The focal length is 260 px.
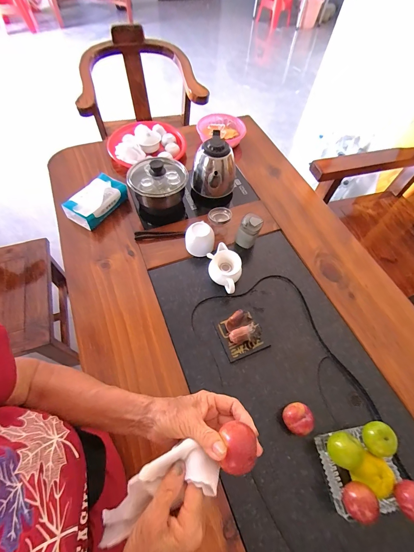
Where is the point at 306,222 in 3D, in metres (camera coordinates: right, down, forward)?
(0.304, -0.163, 0.789)

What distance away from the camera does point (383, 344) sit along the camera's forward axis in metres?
0.60

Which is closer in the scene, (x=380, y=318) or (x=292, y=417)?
(x=292, y=417)

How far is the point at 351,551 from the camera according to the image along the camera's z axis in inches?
16.62

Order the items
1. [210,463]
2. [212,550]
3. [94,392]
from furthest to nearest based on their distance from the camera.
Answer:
[212,550], [94,392], [210,463]

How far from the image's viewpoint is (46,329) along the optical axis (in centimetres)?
91.6

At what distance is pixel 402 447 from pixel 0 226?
2.06m

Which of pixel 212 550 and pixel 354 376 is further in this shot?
pixel 354 376

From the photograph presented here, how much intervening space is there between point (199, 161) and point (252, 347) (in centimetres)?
53.9

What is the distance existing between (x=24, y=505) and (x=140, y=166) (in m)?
0.73

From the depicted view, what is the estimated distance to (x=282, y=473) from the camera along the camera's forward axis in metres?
0.47

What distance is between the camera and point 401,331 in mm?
617

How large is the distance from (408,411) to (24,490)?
25.71 inches

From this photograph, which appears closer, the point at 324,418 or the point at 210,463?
the point at 210,463

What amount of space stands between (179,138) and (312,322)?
0.74 m

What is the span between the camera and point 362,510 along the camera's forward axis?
15.45 inches

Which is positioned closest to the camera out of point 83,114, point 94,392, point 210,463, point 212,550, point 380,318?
point 210,463

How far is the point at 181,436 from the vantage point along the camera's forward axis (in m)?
0.30

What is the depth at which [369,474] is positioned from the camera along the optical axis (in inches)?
16.83

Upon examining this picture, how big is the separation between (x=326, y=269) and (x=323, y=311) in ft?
0.42

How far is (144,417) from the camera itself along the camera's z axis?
0.32 m

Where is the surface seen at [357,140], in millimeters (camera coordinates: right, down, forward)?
(954, -863, 1646)

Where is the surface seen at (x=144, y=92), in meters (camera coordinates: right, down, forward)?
(-0.401, -1.183, 1.664)
